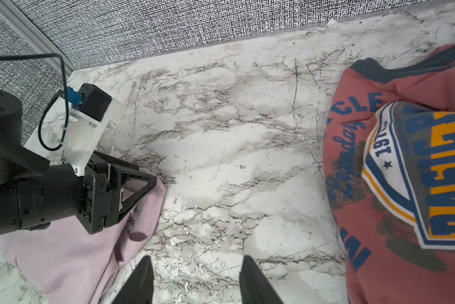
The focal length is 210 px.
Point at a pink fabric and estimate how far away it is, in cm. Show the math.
Position in the image: (88, 257)
Edges: (37, 287), (163, 185)
Apparent size = sqrt((163 - 37)**2 + (287 - 185)**2) = 162 px
Real size ~ 26.6 cm
Depth = focal length * real size / apparent size = 210 * 26.6 / 162 = 34.5 cm
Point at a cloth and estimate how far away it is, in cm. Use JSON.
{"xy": [427, 270], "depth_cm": 16.2}
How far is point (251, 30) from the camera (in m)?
0.464
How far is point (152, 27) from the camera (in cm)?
52.5
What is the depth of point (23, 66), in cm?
65.2
